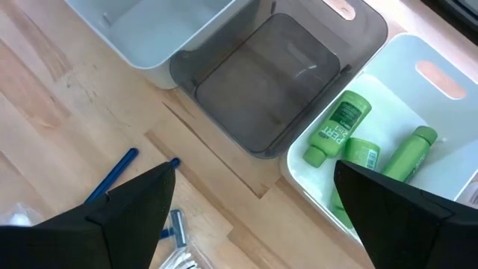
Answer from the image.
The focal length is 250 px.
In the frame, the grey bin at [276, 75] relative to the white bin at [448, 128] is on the left.
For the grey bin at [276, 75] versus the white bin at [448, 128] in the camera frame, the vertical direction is up.
